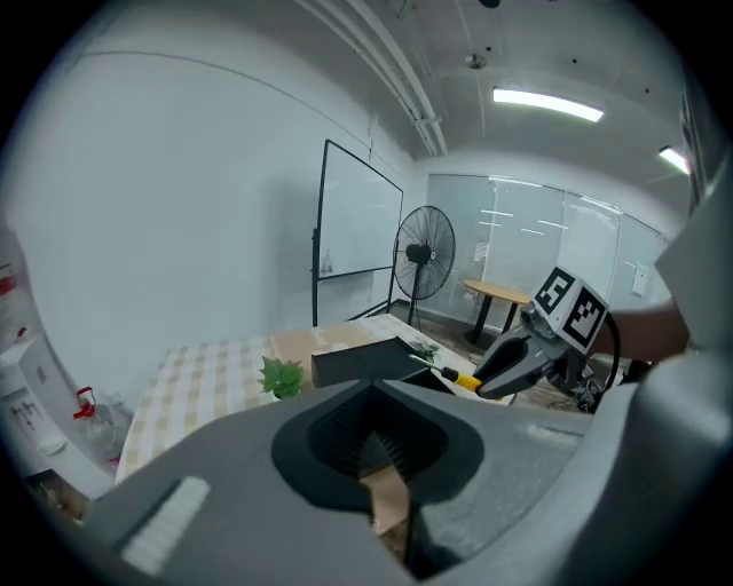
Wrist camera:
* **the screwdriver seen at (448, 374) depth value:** 0.20 m
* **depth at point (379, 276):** 2.15 m
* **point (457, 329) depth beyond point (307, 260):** 1.00 m
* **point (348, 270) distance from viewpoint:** 1.23 m
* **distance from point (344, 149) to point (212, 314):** 1.20 m
